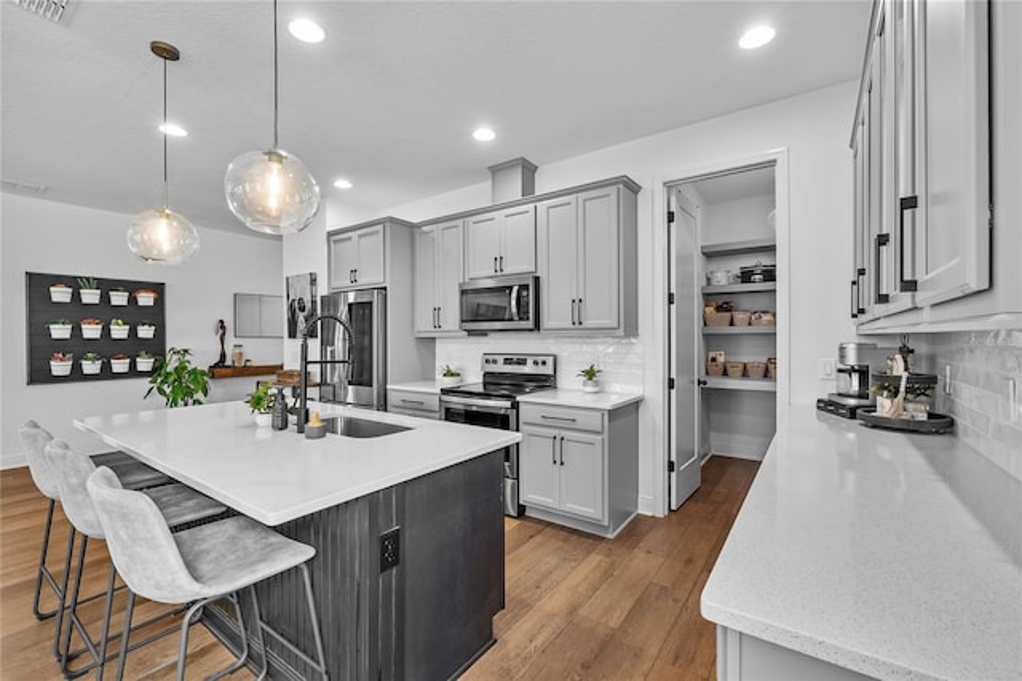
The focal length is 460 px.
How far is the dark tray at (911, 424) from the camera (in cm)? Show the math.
Edge pixels: (857, 419), (954, 423)
Physical size: about 38.6 cm
Apparent size = sqrt((954 - 857)^2 + (423 - 419)^2) = 97 px
Depth = focal length * physical size / apparent size = 460 * 38.6 / 97 = 183.1 cm
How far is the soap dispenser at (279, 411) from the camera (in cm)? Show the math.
Edge pixels: (280, 387), (280, 430)
Physical size: about 21.1 cm
Apparent size = 430 - 387 = 43 px
Depth = focal length * physical size / apparent size = 460 * 21.1 / 43 = 225.7 cm
